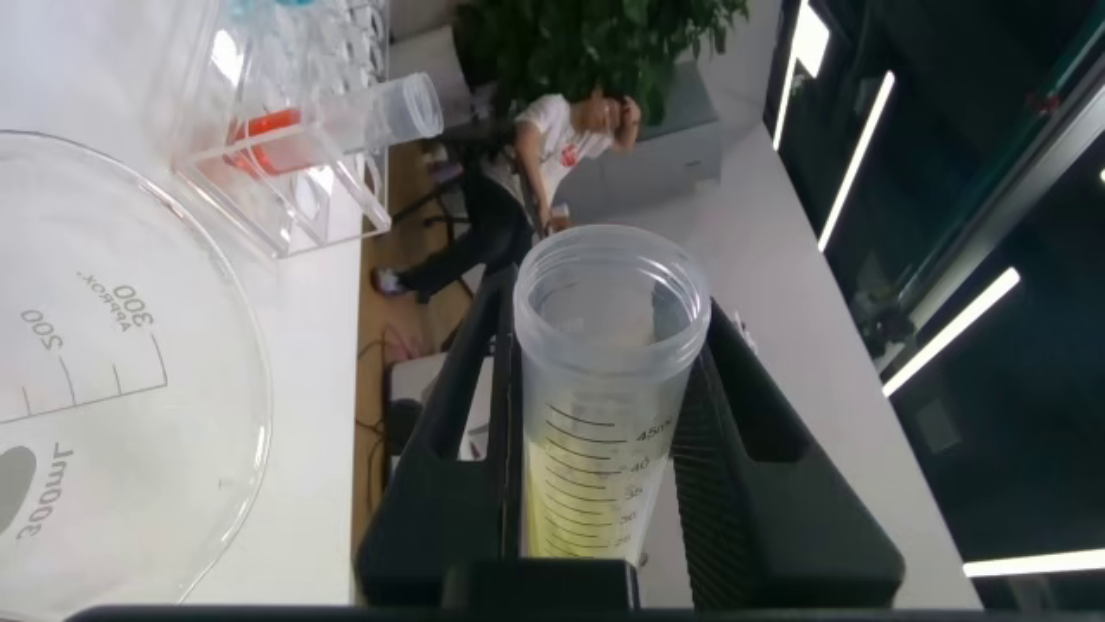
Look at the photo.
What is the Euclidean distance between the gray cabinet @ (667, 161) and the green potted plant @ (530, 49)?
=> 1126 millimeters
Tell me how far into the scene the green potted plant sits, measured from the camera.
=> 2655 millimeters
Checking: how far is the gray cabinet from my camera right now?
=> 3372 millimeters
